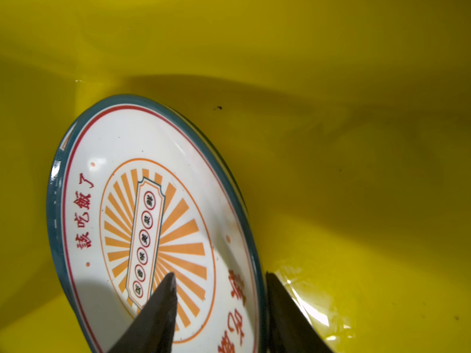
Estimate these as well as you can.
Determine the axial distance between the fingertips and the round orange sunburst plate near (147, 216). A rough figure will do. Spell it out.

Fifty-two millimetres.

Exercise: find the lateral displacement from the fingertips to the round orange sunburst plate. A rough figure will do. Spell it out.

Fifty-one millimetres left.

